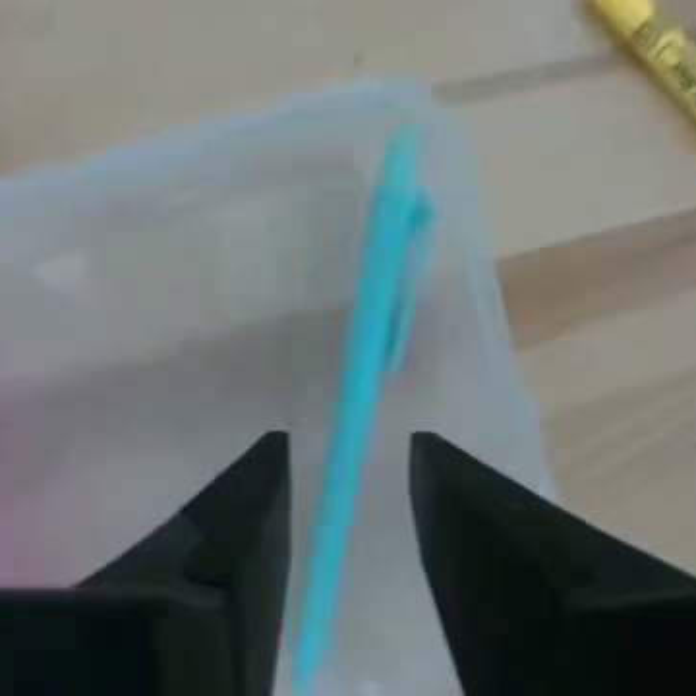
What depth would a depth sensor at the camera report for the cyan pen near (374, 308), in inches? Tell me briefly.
About 6.3 inches.
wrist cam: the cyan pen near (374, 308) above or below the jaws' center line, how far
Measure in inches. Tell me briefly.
Shift 0.5 inches up to line up.
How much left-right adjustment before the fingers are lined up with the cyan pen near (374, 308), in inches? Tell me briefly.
Best guess: 0.4 inches to the right.
